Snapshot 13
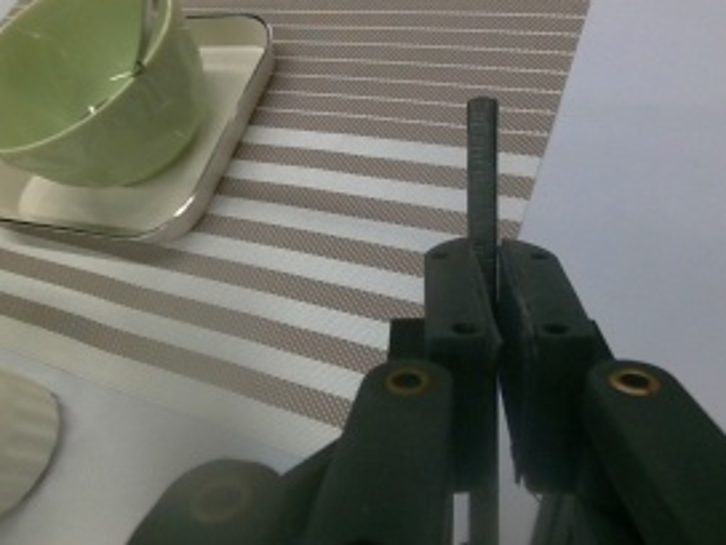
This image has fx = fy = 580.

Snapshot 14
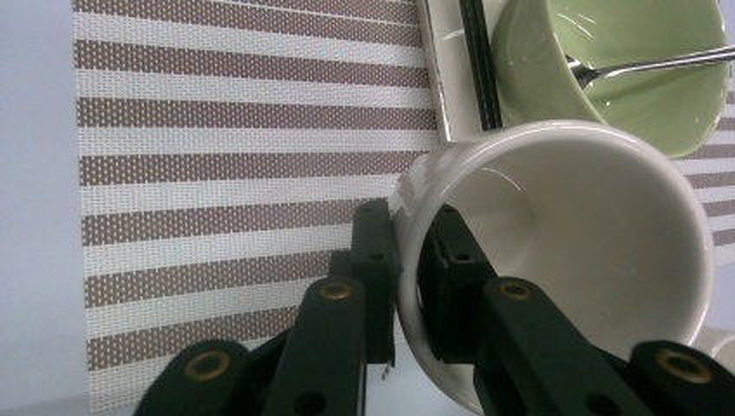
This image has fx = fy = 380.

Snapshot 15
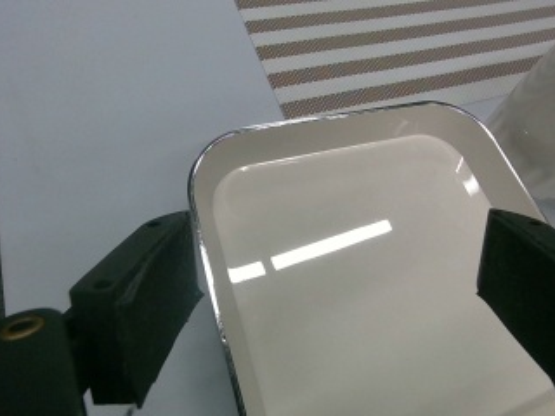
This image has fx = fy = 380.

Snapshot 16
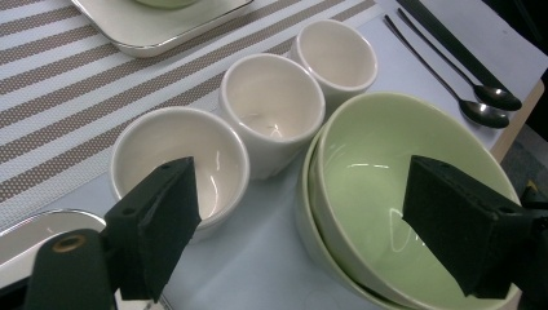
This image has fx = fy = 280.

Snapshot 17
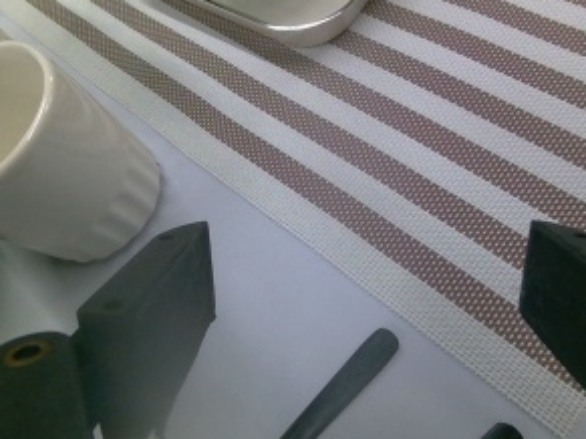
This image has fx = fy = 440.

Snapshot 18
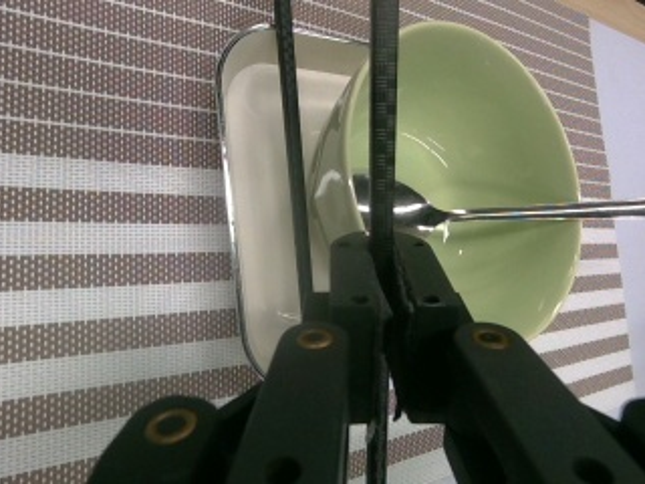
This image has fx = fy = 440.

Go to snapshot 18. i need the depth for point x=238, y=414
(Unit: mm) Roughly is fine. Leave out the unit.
67
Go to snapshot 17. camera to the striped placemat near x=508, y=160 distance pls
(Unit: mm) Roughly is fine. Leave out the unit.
159
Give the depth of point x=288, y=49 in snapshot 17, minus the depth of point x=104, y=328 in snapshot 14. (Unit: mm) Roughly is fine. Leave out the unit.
71
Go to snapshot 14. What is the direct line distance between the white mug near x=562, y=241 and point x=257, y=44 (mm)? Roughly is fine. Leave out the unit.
159
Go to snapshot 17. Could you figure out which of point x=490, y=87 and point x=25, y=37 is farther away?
point x=25, y=37
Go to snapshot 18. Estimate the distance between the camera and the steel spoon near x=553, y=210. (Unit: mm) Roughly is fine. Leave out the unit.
185
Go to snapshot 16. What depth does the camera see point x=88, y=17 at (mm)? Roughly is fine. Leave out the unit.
211
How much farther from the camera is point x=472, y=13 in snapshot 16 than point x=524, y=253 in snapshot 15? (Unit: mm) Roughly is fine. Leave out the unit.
330
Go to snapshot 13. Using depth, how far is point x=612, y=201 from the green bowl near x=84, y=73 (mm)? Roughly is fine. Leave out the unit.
300
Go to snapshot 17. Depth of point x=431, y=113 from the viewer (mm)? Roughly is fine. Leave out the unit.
175
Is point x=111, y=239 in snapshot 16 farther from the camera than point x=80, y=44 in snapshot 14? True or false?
False
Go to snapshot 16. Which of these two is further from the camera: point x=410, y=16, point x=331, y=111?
point x=410, y=16
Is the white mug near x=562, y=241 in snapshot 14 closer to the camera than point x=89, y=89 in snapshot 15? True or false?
True
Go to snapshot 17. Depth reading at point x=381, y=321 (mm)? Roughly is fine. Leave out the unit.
152
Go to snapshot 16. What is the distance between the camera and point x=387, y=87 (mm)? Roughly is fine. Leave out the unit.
295
